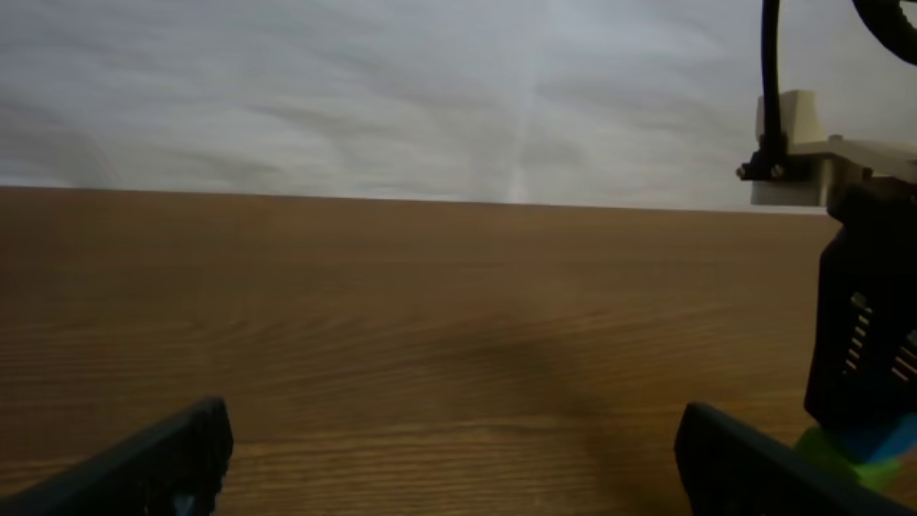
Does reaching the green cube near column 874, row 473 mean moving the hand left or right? Right
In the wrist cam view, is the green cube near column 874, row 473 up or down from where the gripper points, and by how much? 10.6 cm down
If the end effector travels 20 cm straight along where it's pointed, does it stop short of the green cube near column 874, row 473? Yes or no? No
